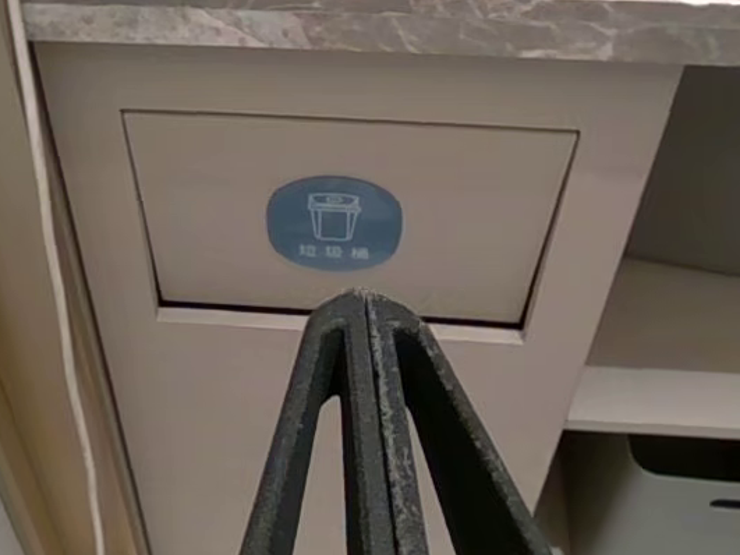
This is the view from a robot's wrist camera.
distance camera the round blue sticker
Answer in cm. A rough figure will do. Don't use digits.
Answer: sixty-seven centimetres
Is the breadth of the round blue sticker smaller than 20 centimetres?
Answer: yes
